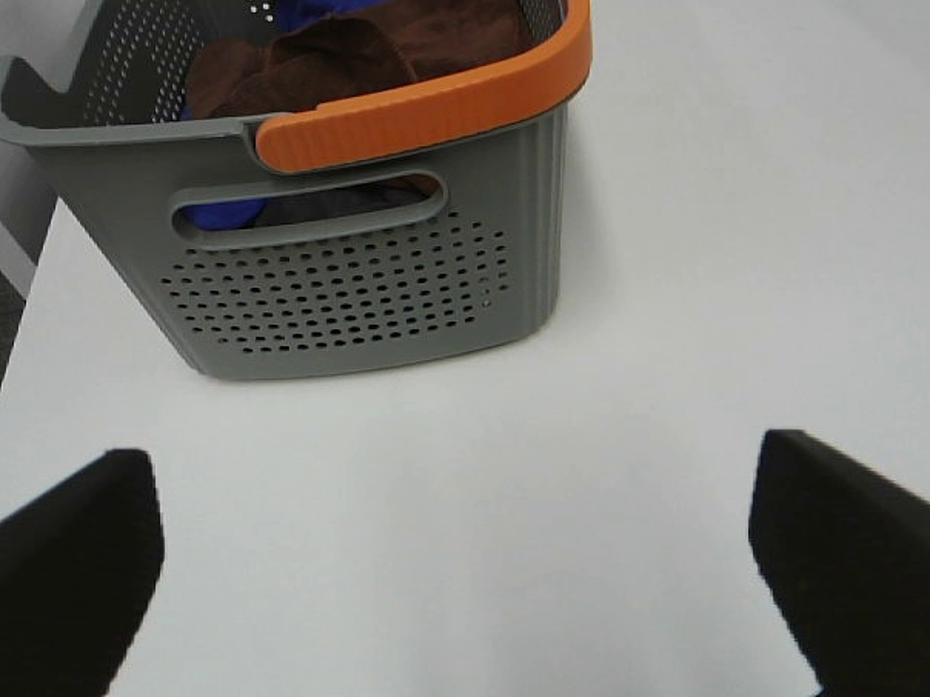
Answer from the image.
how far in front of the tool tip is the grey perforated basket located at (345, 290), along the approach About 25.2 cm.
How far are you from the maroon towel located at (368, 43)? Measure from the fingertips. About 42.9 cm.
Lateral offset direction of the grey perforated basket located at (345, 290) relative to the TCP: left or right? Easy: left.
